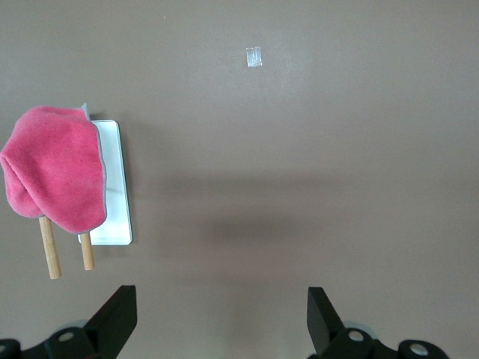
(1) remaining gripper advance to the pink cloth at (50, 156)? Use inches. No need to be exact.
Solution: 9
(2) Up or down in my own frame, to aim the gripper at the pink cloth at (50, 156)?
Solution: up
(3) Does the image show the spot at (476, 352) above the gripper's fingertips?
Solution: no
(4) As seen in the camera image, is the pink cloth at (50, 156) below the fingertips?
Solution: no
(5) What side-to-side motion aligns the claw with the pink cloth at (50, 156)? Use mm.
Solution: left by 253
